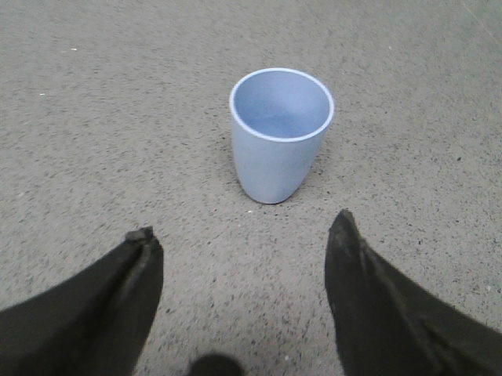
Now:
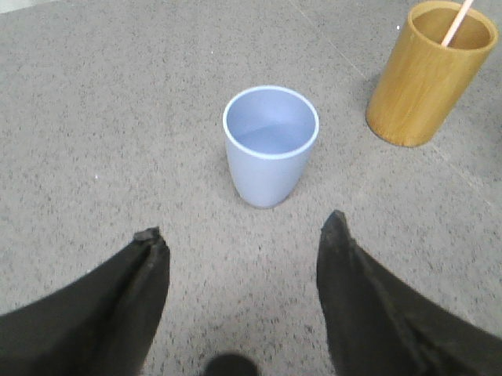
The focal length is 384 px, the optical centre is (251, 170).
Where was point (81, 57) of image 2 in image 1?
[266, 27]
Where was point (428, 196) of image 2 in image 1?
out of view
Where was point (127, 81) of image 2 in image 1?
[305, 56]
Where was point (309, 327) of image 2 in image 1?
hidden
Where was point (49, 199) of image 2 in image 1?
[223, 139]
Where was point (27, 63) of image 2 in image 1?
[219, 22]
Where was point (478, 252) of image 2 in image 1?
out of view
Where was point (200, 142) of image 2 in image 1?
[368, 127]
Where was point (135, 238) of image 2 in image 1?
on the gripper
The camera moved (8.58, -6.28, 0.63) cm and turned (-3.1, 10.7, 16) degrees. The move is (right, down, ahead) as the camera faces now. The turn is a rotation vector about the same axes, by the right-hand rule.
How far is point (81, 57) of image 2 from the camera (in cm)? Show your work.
In image 1: (266, 27)
Lens distortion: small
Corrected for the turn = (266, 27) rotated by (3.1, -10.7, -16) degrees = (149, 12)
Disparity in x = 149 - 81 = 68 px
Pixels from centre = 149 - 251 = -102 px
Depth = (focal length * move right - pixels from centre * move ahead) / disparity = (384 * 8.58 - (-102) * 0.63) / 68 = (3294.72 - (-64.26)) / 68 = 3358.98 / 68 = 49.4 cm
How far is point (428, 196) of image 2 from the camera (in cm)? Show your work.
In image 1: out of view, so can't triangulate
Depth by eye: about 40.1 cm
